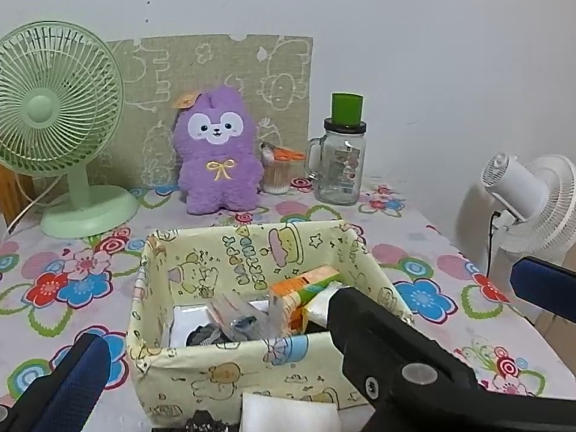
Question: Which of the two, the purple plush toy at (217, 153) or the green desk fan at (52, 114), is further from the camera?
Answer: the purple plush toy

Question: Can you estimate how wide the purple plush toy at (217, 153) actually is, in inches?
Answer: 5.5 in

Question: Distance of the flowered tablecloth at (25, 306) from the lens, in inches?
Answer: 14.9 in

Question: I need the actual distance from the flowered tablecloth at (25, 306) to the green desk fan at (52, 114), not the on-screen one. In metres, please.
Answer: 0.239 m

